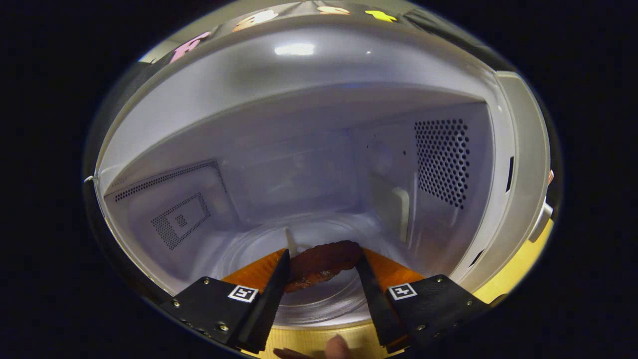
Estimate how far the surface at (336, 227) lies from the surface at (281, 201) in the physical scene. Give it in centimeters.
Close to 11.8 centimeters.
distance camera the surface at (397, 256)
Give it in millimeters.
Looks like 165 millimeters.
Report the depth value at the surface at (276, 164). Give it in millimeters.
Estimated at 271 millimeters.
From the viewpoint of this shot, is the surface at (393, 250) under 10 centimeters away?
no
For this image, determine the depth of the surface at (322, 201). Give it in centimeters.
It's about 30.4 centimeters away.
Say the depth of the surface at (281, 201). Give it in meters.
The camera is 0.299 meters from the surface at (281, 201).
